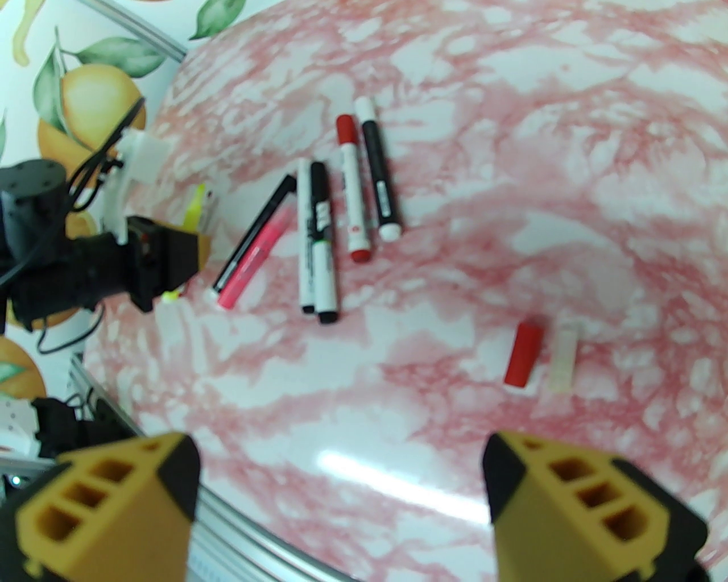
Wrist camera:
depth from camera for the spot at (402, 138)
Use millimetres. 302 millimetres.
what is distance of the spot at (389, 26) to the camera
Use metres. 0.350 metres.
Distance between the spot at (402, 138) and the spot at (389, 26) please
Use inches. 6.6 inches.
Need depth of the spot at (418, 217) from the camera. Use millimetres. 276 millimetres.
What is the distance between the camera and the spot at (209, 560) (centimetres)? 30.2 centimetres.
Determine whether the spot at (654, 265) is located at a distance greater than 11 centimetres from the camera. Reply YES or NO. YES.
